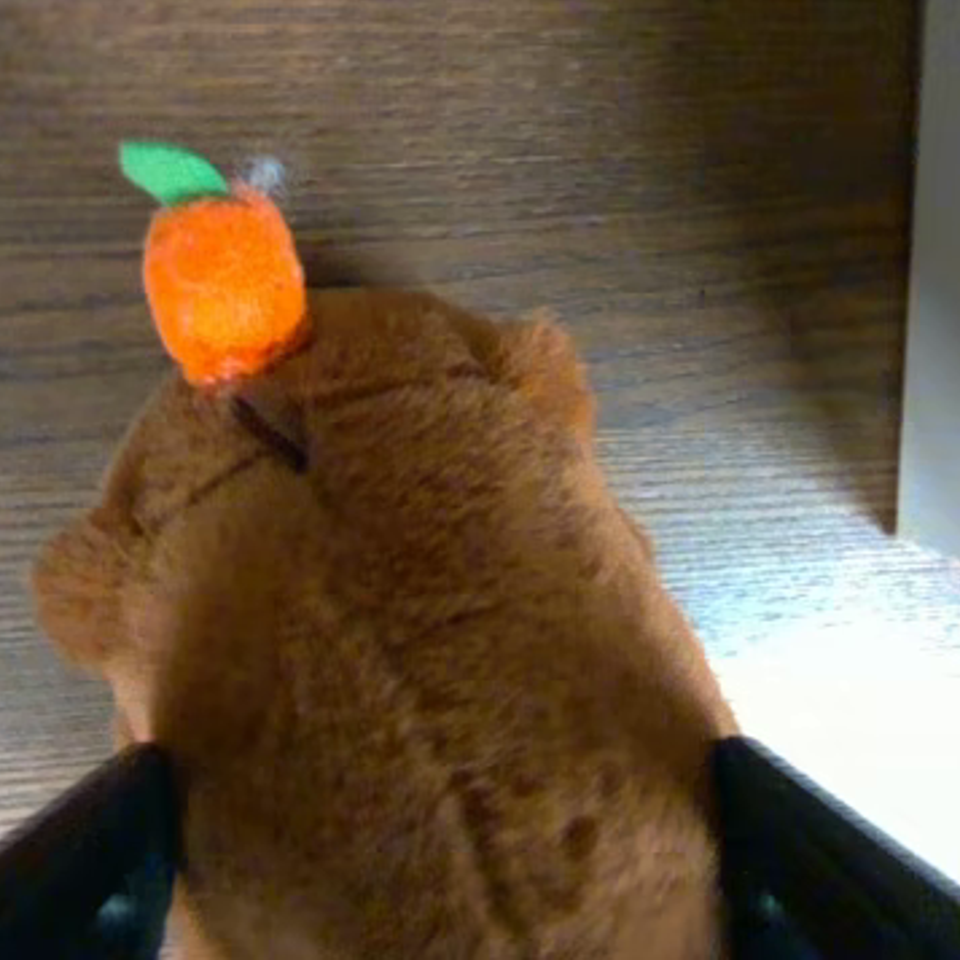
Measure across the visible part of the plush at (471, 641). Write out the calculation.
Real size ≈ 5.5 cm
Edge pixels: (175, 767), (653, 565)
Apparent size = √((653 - 175)² + (767 - 565)²) = 519 px
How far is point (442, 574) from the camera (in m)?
0.086
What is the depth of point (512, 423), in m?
0.097
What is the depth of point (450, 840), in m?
0.074
